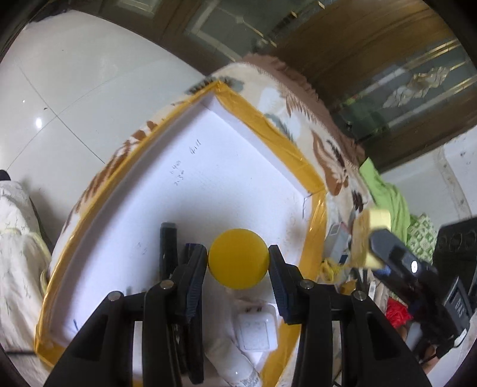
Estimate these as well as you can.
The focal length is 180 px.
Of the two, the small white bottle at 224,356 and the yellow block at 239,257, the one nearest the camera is the yellow block.
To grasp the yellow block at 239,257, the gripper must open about 4.0cm.
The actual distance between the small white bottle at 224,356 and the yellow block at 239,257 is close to 13.1cm.
